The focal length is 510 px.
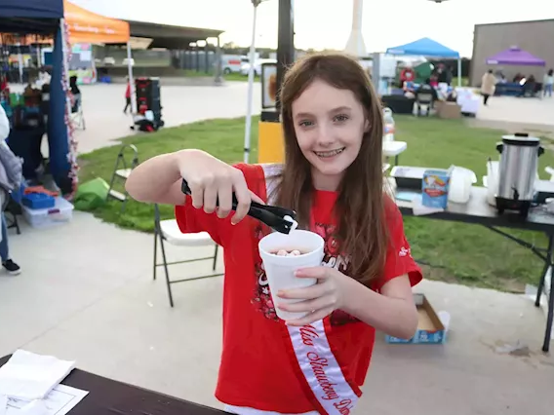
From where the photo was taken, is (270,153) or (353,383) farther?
(270,153)

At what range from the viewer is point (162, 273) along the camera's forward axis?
4639mm

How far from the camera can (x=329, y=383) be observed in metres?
1.38

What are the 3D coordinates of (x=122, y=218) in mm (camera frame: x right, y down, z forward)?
(-1847, 134, 6021)

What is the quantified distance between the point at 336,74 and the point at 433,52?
17161 mm

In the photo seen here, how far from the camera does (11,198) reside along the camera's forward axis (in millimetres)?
6070

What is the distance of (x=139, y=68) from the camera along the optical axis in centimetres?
3944

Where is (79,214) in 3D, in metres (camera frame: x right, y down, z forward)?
(-2.49, 0.09, 6.34)

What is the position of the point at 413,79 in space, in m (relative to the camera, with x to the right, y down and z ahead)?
(5.22, -4.92, 19.57)

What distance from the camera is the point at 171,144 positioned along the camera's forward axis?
11195mm

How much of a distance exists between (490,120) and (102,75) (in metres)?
25.9

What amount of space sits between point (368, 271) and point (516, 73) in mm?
32214

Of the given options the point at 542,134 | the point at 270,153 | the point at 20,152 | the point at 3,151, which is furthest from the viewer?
the point at 542,134

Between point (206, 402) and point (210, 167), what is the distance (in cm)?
223

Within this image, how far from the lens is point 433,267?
4.85 metres

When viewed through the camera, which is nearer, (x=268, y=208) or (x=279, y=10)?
(x=268, y=208)

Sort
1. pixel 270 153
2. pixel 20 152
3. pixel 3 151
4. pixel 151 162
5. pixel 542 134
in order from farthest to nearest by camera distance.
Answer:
pixel 542 134 → pixel 20 152 → pixel 270 153 → pixel 3 151 → pixel 151 162

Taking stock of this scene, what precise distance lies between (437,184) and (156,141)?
909 cm

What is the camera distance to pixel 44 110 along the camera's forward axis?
7421 mm

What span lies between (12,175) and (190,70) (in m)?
42.8

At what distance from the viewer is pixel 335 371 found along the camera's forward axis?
1.38 metres

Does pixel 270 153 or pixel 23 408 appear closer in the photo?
pixel 23 408

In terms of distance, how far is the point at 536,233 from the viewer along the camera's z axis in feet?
19.6
